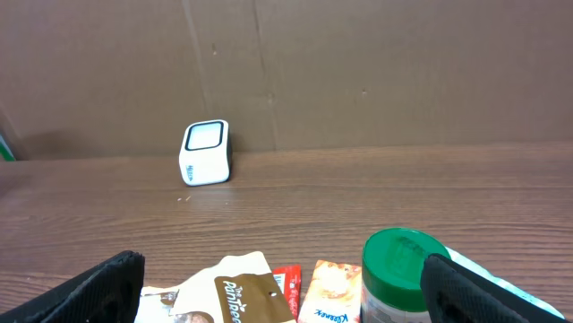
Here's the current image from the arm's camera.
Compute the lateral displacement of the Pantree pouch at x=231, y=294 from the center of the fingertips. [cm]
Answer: left 5.2 centimeters
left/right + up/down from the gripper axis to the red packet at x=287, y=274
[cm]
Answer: right 0.3 centimeters; down 17.5 centimeters
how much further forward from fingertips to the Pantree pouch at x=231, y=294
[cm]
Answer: approximately 13.2 centimeters
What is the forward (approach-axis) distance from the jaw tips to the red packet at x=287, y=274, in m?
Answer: approximately 0.167 meters
